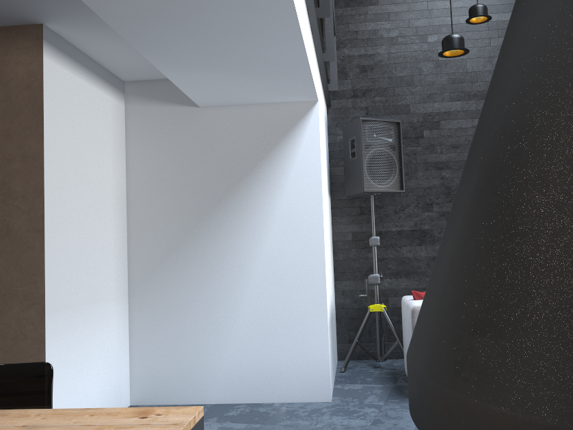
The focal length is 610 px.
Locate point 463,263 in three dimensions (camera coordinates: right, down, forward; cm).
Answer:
(25, 7, 85)

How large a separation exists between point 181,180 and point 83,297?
3.95 feet

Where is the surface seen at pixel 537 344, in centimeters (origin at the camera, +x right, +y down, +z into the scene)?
(28, 14, 67)

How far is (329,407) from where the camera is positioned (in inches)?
170

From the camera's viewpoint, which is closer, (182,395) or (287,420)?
(287,420)

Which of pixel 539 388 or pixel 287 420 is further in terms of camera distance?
pixel 287 420

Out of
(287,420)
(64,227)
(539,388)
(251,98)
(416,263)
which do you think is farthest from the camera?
(416,263)

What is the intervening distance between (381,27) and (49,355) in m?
4.49

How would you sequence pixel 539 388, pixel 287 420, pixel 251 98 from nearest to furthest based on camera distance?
pixel 539 388, pixel 287 420, pixel 251 98

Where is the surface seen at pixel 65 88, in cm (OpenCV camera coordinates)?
(-137, -78, 377)

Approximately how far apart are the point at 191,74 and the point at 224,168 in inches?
39.5

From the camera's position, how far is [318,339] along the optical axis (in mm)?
4495

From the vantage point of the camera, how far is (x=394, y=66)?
20.2 feet

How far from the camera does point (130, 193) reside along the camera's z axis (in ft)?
15.5

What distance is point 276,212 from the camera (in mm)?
4577

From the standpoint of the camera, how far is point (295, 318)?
4.52 m

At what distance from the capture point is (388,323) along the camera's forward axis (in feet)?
18.1

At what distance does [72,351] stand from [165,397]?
3.56 ft

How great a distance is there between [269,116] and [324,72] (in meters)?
0.71

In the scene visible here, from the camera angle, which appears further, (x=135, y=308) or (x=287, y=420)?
(x=135, y=308)

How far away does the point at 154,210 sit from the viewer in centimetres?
468

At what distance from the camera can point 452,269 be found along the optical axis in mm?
882

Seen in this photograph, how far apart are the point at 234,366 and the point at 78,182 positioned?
1.77 metres
